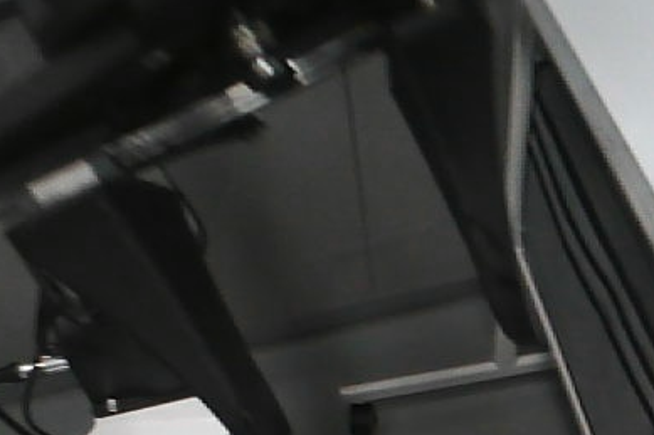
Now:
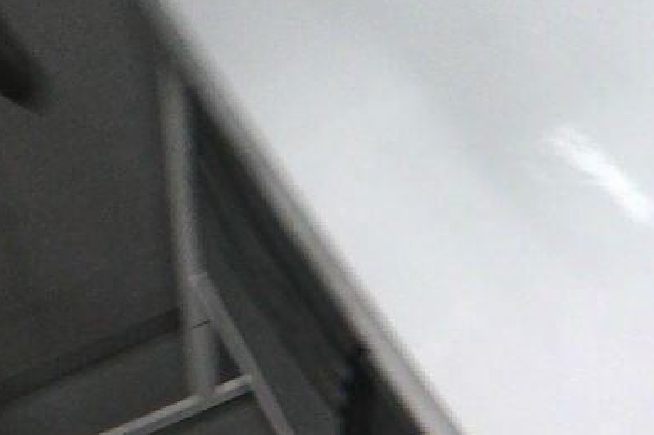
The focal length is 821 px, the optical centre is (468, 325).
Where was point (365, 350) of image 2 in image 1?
out of view
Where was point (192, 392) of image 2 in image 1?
[494, 357]
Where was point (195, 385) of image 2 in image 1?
[498, 351]
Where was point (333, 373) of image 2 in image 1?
[649, 381]
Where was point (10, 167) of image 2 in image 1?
[383, 121]
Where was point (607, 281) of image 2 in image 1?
out of view
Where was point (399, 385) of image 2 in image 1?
out of view
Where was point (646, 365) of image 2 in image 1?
out of view
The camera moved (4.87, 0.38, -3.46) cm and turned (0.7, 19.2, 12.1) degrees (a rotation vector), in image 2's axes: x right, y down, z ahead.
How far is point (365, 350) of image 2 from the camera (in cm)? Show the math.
Match in image 1: out of view, so can't triangulate
Depth by eye ≈ 58.0 cm
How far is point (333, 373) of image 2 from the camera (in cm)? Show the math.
Match in image 1: (649, 381)
Lens distortion: small
Without the rotation = (649, 381) rotated by (-0.7, -19.2, -12.1) degrees = (381, 380)
Parallax in x = 381 - 333 = 48 px
Pixels from centre = 381 - 468 = -87 px
Depth = (focal length * move right - pixels from centre * move ahead) / parallax = (821 * 4.87 - (-87) * (-3.46)) / 48 = (3998.27 - 301.02) / 48 = 3697.25 / 48 = 77.0 cm
